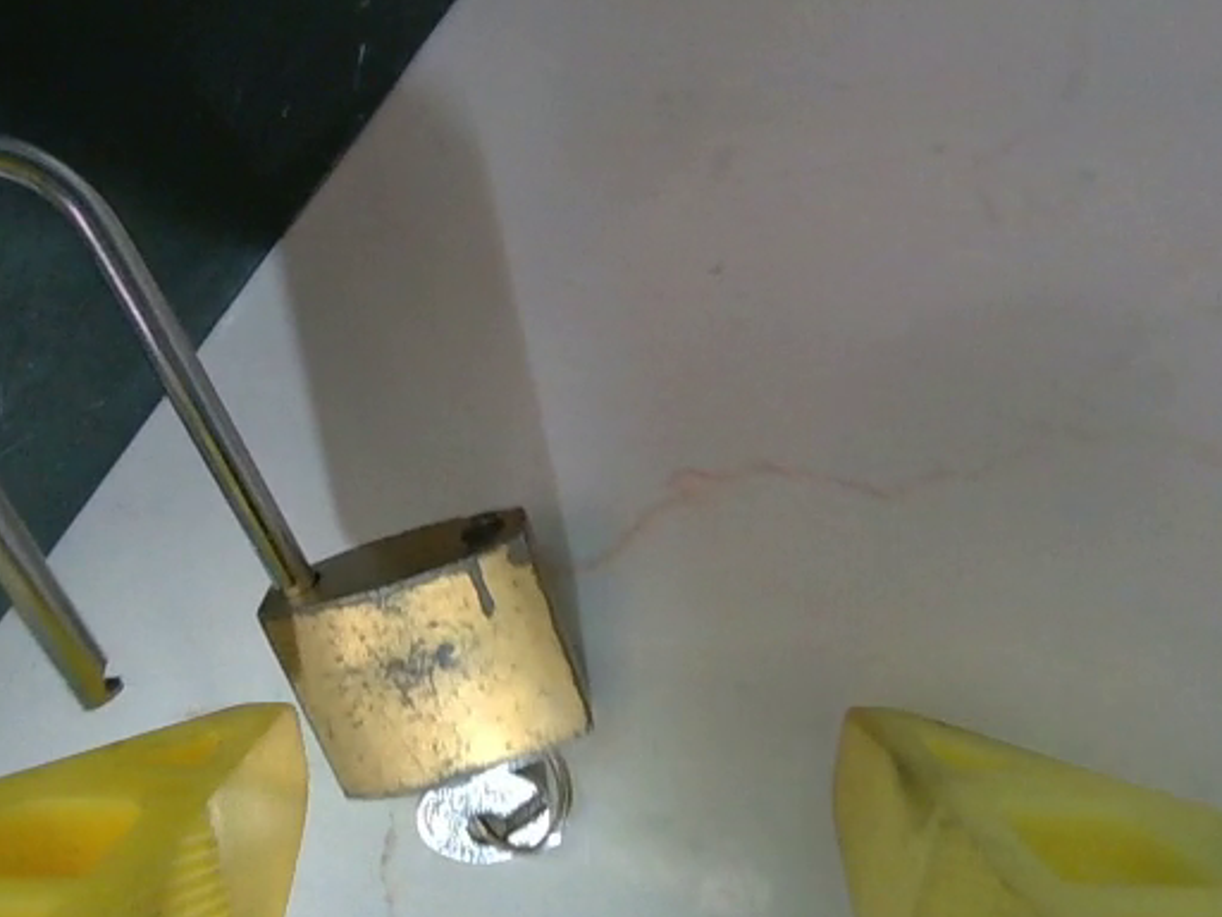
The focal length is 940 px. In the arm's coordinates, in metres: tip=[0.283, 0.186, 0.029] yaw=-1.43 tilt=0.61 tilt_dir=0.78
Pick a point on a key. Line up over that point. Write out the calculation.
Key: pixel (492, 815)
Going straight down, the gripper lands at: (591, 735)
Gap right in the image ~ -0.016 m
Gap up in the image ~ -0.016 m
Image right, in the arm's axes = (cos(yaw), sin(yaw)) = (cos(-1.43), sin(-1.43)) = (0.140, -0.990)
Image up, in the arm's axes = (-sin(yaw), cos(yaw)) = (0.990, 0.140)
Move = gap right * image right + gap up * image up = -0.016 * (0.140, -0.990) + (-0.016) * (0.990, 0.140) = (-0.018, 0.014) m
Target = tip + move = (0.283, 0.186) + (-0.018, 0.014) = (0.265, 0.200) m
Length of the move = sqrt((-0.018)**2 + 0.014**2) = 0.023 m
Lined up already (within 0.02 m)? 0.023 >= 0.02, so no
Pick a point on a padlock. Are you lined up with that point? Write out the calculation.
Padlock: pixel (428, 655)
Going straight down, the gripper lands at: (591, 735)
Gap right in the image ~ -0.013 m
Gap up in the image ~ 0.009 m
Image right, in the arm's axes = (cos(yaw), sin(yaw)) = (cos(-1.43), sin(-1.43)) = (0.140, -0.990)
Image up, in the arm's axes = (-sin(yaw), cos(yaw)) = (0.990, 0.140)
Move = gap right * image right + gap up * image up = -0.013 * (0.140, -0.990) + 0.009 * (0.990, 0.140) = (0.007, 0.014) m
Target = tip + move = (0.283, 0.186) + (0.007, 0.014) = (0.290, 0.200) m
Length of the move = sqrt(0.007**2 + 0.014**2) = 0.016 m
Lined up (within 0.02 m)? 0.016 < 0.02, so yes
